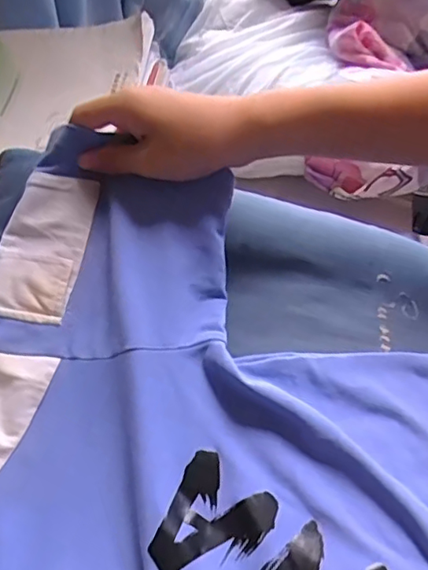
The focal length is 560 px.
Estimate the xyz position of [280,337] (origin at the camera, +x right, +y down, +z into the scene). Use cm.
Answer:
(4.6, 3.7, 39.1)

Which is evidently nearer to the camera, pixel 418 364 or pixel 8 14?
pixel 418 364

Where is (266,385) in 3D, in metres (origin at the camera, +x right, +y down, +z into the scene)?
(0.032, 0.063, 0.348)

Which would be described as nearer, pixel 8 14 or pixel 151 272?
pixel 151 272

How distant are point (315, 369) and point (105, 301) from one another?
0.151 metres

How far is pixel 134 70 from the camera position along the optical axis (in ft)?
1.861

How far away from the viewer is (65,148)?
41.7 cm

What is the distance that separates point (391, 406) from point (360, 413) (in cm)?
2.0

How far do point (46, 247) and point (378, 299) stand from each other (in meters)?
0.247

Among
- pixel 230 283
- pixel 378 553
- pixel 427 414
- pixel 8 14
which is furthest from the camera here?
pixel 8 14

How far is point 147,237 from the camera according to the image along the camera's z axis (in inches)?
15.61

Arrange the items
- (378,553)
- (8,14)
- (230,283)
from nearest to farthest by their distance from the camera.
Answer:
(378,553) < (230,283) < (8,14)

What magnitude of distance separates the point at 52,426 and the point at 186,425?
0.090m

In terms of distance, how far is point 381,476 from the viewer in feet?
1.089

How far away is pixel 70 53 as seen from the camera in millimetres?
591

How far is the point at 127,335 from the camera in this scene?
37.0 centimetres

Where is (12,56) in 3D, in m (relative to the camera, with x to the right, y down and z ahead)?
(-0.217, -0.245, 0.607)

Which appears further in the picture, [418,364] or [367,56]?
[367,56]

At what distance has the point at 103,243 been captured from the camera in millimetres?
409

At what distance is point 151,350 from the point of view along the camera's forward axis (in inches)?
14.37

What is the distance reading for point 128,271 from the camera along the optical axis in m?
0.394

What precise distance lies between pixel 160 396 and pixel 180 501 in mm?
65

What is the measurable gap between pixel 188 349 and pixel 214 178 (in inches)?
4.86
